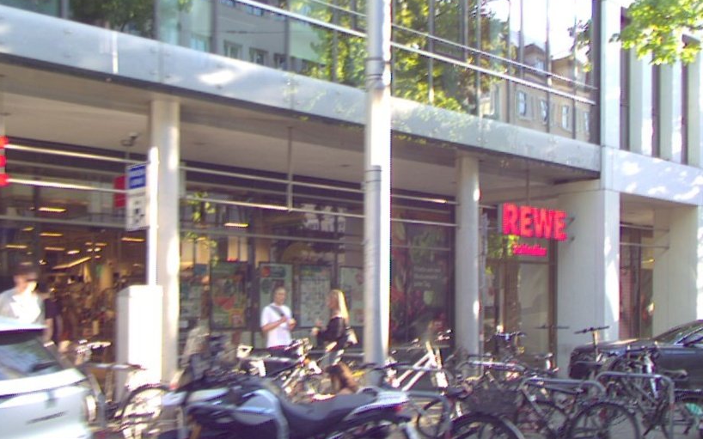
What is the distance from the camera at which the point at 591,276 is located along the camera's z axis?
58.3ft

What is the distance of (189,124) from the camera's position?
12311 millimetres

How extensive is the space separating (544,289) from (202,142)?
12.5 meters

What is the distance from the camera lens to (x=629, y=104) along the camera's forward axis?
19166mm

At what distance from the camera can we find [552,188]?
18.6m

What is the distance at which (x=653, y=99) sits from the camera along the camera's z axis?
19.1 m

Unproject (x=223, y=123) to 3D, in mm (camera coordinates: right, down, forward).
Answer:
(-1875, -1344, 12482)

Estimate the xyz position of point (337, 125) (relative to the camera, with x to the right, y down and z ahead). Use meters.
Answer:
(-0.24, -1.34, 13.10)

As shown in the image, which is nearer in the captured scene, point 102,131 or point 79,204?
point 102,131

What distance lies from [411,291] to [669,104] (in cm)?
694

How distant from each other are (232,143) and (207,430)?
7.93 m

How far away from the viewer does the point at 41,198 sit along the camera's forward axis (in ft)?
49.9

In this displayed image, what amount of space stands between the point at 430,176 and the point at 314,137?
4557 mm

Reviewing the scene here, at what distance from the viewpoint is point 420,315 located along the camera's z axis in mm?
19101

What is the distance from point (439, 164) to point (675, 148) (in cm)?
646

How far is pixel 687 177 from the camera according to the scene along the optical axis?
65.9 feet

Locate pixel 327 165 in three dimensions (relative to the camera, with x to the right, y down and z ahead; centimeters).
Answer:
(-48, -96, 1608)

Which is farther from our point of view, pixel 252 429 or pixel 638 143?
pixel 638 143

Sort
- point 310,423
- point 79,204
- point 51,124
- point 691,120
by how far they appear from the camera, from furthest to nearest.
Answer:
point 691,120 > point 79,204 > point 51,124 > point 310,423

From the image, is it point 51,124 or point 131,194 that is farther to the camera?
point 51,124

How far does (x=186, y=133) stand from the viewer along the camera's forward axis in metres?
12.9

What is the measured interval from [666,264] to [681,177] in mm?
2220

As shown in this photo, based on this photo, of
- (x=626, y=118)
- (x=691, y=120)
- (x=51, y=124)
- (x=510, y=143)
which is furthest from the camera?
(x=691, y=120)
